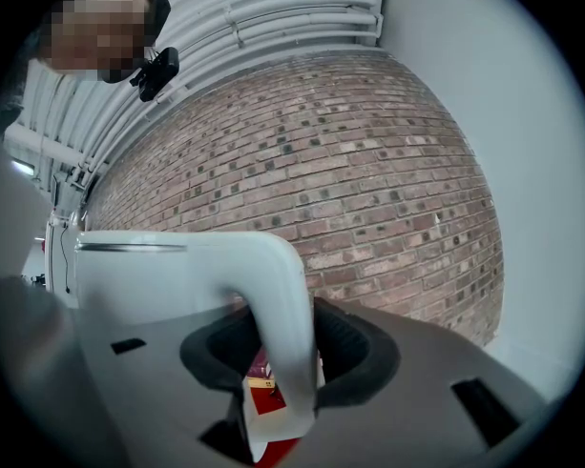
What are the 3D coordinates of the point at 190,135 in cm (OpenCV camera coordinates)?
(-62.4, -60.2, 66.2)

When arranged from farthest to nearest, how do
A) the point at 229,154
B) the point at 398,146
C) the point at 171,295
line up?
the point at 229,154 > the point at 398,146 > the point at 171,295

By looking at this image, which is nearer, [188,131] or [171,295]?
[171,295]

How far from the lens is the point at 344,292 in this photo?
46.1 cm

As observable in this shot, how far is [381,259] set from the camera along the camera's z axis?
0.453 metres

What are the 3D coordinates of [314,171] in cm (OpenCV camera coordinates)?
(8.4, -24.0, 51.9)

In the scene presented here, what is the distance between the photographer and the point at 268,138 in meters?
0.566

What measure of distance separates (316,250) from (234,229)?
12.82 inches

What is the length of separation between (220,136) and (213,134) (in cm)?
6.7

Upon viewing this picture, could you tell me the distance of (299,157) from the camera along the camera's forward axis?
21.07 inches

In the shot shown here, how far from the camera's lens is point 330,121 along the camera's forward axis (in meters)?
0.530

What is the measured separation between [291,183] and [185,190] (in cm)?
54.8

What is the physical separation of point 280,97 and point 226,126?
1.067 ft

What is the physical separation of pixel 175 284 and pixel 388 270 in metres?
0.561

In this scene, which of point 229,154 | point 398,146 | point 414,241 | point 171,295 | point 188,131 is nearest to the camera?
point 171,295

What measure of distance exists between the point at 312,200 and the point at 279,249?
462 mm

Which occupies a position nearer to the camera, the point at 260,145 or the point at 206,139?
the point at 260,145

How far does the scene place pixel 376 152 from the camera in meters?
0.488

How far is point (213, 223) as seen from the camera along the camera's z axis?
564 mm

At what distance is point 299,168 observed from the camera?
529mm

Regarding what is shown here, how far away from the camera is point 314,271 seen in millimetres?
485

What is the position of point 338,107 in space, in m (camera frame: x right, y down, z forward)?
(0.221, -0.601, 0.533)

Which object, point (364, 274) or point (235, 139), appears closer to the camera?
point (364, 274)
